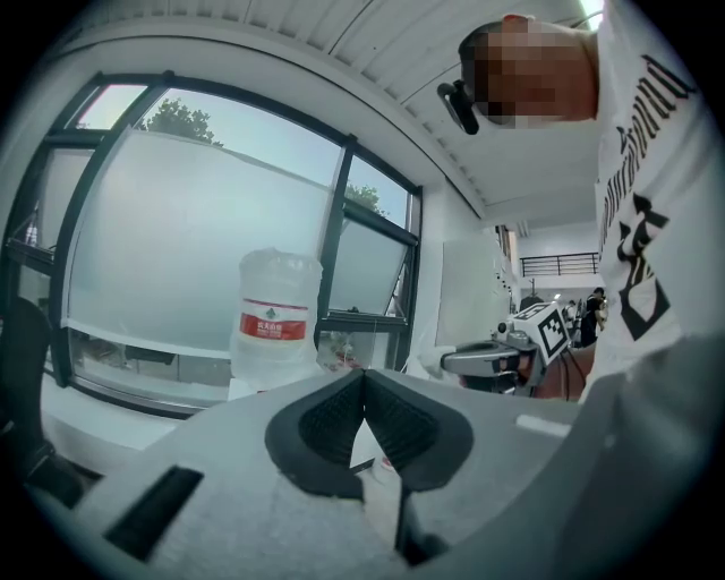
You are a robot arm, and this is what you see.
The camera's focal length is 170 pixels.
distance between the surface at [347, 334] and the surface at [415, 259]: 94 cm
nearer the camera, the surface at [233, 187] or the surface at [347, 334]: the surface at [233, 187]
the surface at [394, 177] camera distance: 153 cm
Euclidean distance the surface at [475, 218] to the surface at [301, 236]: 227 cm
